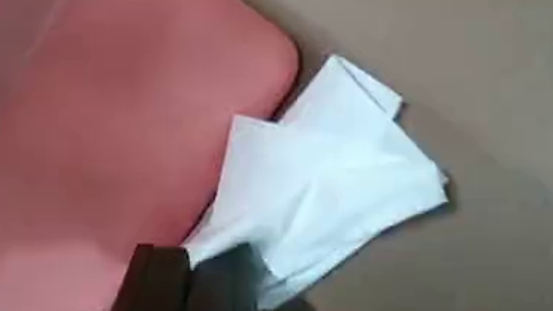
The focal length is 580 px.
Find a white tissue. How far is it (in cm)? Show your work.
Position in the image: (313, 181)
Opposite edges: (258, 120), (345, 258)
Span in pixels = sqrt((345 - 258)^2 + (258 - 120)^2) = 163 px
Actual span ≈ 4.8 cm
Depth = focal length * actual span / span in pixels = 580 * 4.8 / 163 = 17.1 cm
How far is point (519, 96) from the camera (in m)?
0.14
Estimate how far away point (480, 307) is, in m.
0.13
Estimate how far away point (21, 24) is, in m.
0.12
